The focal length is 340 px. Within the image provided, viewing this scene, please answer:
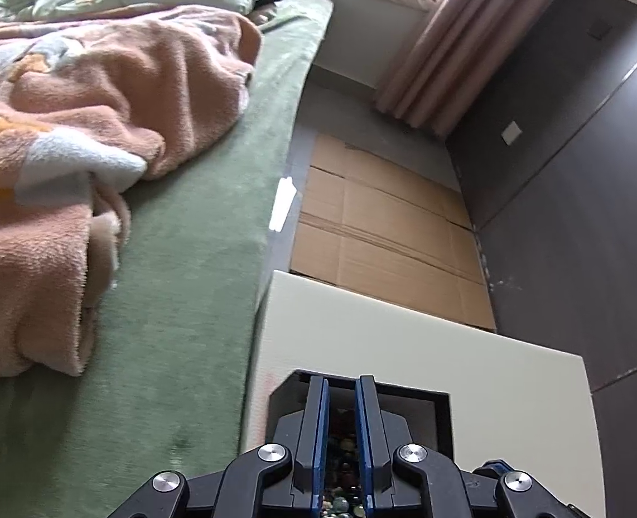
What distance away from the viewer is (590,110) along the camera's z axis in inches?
30.27

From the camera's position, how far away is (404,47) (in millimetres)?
1308

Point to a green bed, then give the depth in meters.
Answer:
[181,300], 0.229 meters

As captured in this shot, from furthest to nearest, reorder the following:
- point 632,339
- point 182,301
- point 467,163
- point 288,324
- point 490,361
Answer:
point 467,163 → point 632,339 → point 490,361 → point 288,324 → point 182,301

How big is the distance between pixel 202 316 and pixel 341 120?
1.341m

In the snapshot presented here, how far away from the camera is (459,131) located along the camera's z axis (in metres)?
1.556

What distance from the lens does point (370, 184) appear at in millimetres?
1187

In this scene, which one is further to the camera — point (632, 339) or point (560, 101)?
point (560, 101)

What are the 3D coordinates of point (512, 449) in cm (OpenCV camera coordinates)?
(18.4, 17.6, 25.0)

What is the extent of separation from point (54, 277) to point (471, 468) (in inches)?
12.80

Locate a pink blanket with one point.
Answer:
(35,144)

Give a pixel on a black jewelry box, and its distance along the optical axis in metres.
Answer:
[423,401], 0.193 metres

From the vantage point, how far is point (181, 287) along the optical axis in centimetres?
23.4

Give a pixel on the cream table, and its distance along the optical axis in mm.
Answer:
[521, 384], 300 mm

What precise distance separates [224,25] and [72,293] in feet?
1.435

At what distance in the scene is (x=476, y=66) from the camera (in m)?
1.248

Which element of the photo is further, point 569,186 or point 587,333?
point 569,186

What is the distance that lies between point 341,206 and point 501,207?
60.5 cm

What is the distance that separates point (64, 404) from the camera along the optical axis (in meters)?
0.155

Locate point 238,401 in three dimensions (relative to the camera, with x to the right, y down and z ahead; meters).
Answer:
(-0.053, 0.092, 0.206)

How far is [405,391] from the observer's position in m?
0.187
